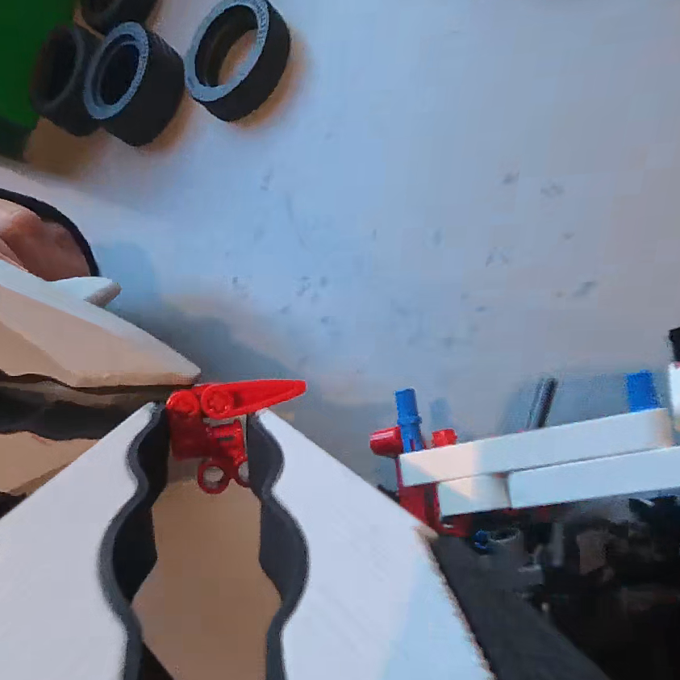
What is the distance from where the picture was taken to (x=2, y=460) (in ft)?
0.513

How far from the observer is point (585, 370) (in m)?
0.198

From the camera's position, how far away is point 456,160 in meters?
0.235

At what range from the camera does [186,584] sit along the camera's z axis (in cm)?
24.0

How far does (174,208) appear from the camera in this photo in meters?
0.295

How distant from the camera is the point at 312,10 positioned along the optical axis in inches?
11.12

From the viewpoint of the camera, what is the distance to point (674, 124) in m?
0.207

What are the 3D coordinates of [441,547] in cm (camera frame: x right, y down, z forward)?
(1.4, 3.1, 9.5)

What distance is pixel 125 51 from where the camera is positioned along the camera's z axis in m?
0.311

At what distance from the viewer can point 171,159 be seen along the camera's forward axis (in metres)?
0.304
